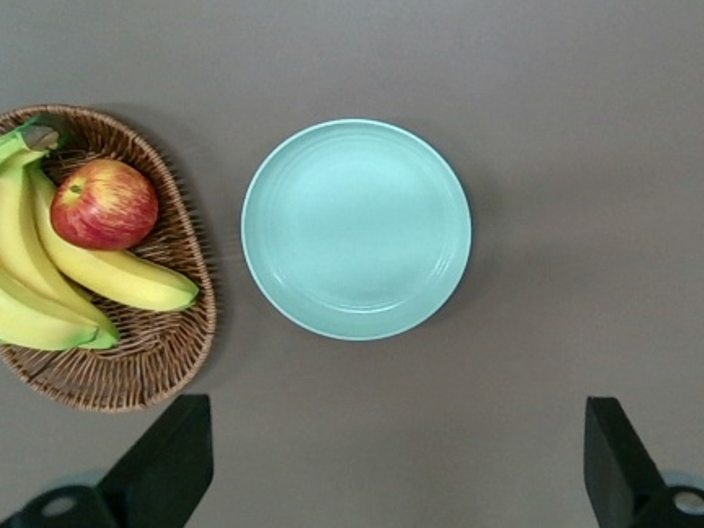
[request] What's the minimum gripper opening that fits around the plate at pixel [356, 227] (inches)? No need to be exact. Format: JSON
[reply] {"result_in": 8}
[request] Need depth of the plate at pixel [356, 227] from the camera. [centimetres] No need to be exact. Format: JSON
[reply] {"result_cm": 56}
